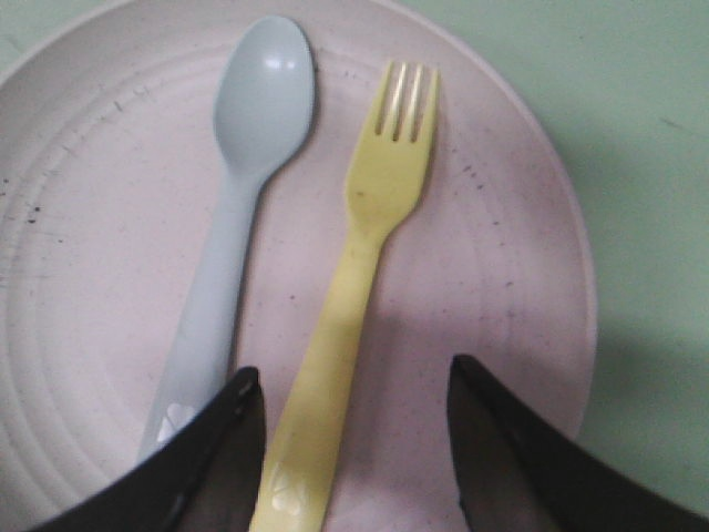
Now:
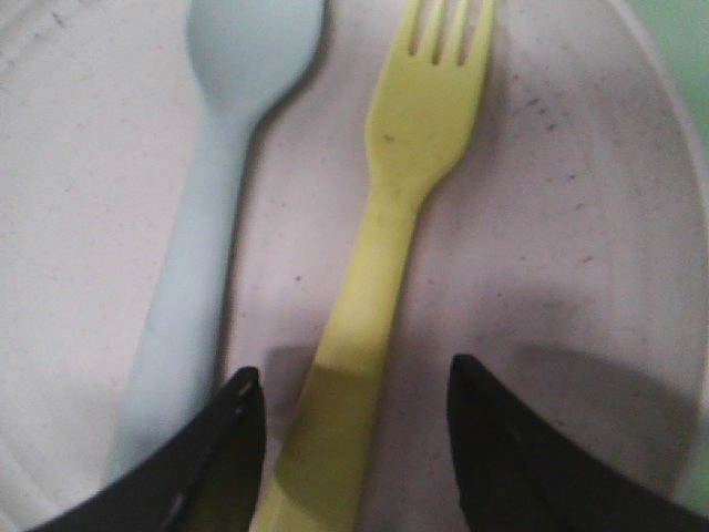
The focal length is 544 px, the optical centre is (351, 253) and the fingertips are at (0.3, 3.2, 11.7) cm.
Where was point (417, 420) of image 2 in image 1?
[382, 406]
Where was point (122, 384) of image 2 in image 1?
[158, 375]
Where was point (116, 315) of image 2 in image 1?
[155, 324]
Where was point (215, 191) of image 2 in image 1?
[232, 232]
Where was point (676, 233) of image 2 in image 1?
[567, 263]
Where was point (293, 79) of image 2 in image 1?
[291, 151]
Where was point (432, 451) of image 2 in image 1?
[394, 431]
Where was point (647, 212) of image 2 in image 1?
[547, 248]
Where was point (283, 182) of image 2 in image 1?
[282, 225]
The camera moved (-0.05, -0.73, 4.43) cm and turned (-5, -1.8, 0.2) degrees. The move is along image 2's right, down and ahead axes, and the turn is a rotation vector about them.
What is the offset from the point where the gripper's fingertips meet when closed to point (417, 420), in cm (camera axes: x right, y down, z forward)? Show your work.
In image 1: (382, 406)
Lens distortion: small
With the camera's turn undone = (382, 406) rotated by (5, 1.8, -0.2) degrees = (399, 356)
Disparity in y = 356 - 420 = -64 px
Pixels from centre = 356 - 253 = 103 px
Depth = (focal length * move down - pixels from centre * move ahead) / disparity = (544 * (-0.73) - 103 * 4.43) / (-64) = (-397.12 - 456.29) / (-64) = -853.41 / (-64) = 13.3 cm
Right of the camera = (x - centre x) * depth / focal length = (417 - 351) * 13.3 / 544 = 1.6 cm
Down from the camera = (y - centre y) * depth / focal length = (420 - 253) * 13.3 / 544 = 4.1 cm
From the fingertips = (right, down, depth) - fingertips = (1.6, 4.1, 13.3) - (0.3, 3.2, 11.7) = (1.3, 0.9, 1.6) cm
Would the fingertips close on that exact spot? maybe
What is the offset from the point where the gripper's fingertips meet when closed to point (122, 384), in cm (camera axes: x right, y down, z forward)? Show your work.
In image 1: (158, 375)
Lens distortion: small
With the camera's turn undone = (158, 375) rotated by (5, 1.8, -0.2) degrees = (180, 326)
Disparity in x = 180 - 122 = 58 px
Pixels from centre = 180 - 351 = -171 px
Depth = (focal length * move right - pixels from centre * move ahead) / disparity = (544 * (-0.05) - (-171) * 4.43) / 58 = (-27.2 - (-757.53)) / 58 = 730.33 / 58 = 12.6 cm
Right of the camera = (x - centre x) * depth / focal length = (122 - 351) * 12.6 / 544 = -5.3 cm
Down from the camera = (y - centre y) * depth / focal length = (384 - 253) * 12.6 / 544 = 3.0 cm
From the fingertips = (right, down, depth) - fingertips = (-5.3, 3.0, 12.6) - (0.3, 3.2, 11.7) = (-5.6, -0.2, 0.9) cm
Would the fingertips close on that exact spot? no
